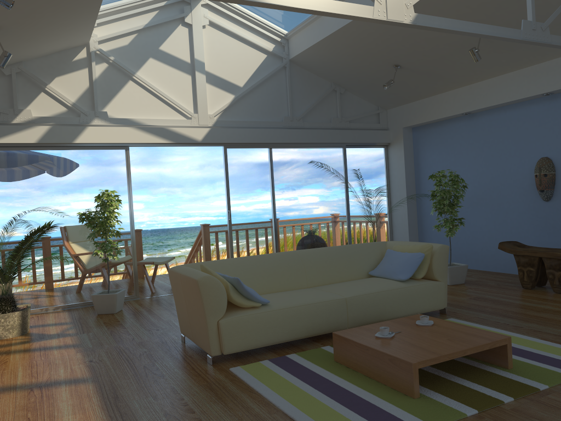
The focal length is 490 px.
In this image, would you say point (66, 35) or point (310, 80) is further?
point (310, 80)

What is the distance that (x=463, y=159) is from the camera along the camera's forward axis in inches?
275

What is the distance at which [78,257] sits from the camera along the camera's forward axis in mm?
5978

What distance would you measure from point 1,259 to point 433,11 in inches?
212

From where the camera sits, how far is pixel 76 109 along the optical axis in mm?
5970

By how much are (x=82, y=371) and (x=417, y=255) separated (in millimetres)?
2924

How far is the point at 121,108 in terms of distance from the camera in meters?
6.21

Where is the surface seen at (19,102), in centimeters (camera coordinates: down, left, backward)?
(-126, 305, -569)

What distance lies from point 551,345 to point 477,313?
1059 millimetres

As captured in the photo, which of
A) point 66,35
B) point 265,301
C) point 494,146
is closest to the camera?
point 265,301

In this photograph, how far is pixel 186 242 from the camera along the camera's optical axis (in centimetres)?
1315

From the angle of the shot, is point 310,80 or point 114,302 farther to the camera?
point 310,80

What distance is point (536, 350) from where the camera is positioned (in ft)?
10.9

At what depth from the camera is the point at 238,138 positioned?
683cm

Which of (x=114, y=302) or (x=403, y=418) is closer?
(x=403, y=418)

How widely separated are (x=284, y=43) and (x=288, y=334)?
493 cm

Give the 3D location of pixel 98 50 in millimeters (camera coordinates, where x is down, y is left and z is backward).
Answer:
(-1991, 2263, -6035)

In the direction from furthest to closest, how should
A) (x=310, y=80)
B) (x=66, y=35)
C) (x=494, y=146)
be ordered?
1. (x=310, y=80)
2. (x=494, y=146)
3. (x=66, y=35)

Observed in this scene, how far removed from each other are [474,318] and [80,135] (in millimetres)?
4817

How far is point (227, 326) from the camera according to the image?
3.46m

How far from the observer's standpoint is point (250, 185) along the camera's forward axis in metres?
6.98

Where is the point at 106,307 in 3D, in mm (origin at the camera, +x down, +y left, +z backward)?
(1086, 1943, -5428)

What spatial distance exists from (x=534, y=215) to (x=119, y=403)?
5.31m
